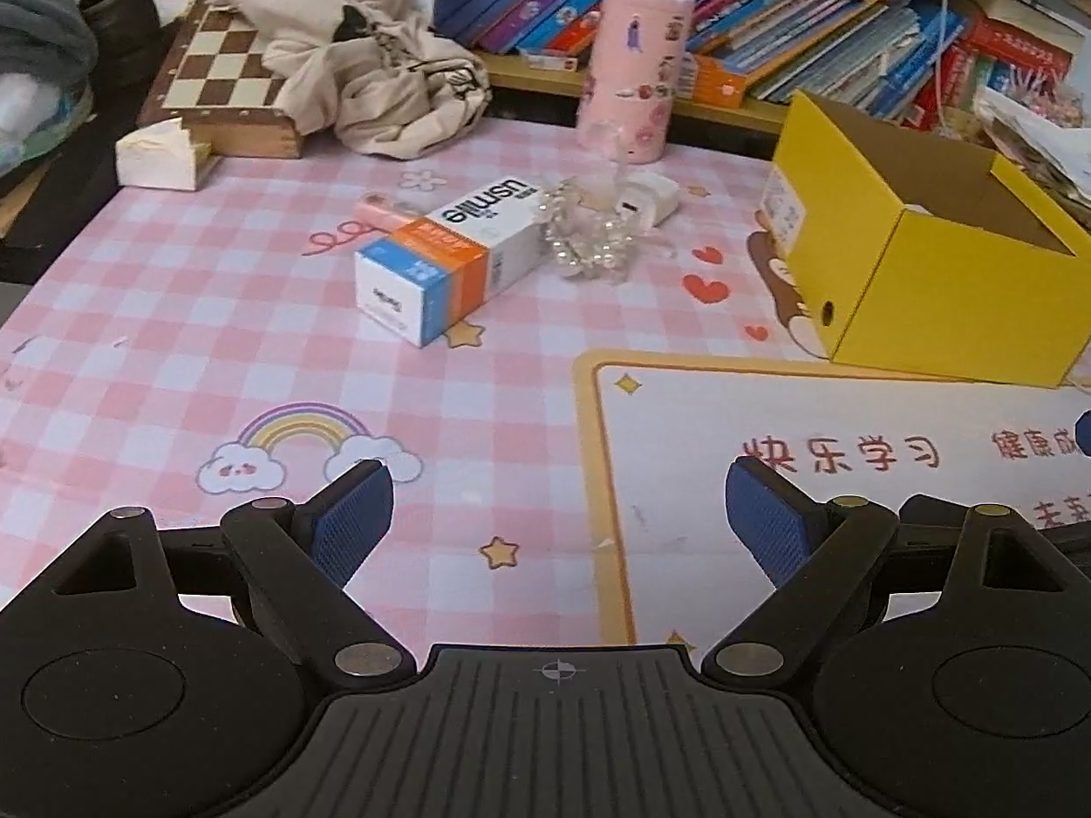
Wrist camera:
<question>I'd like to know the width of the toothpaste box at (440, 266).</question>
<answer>2.5in</answer>
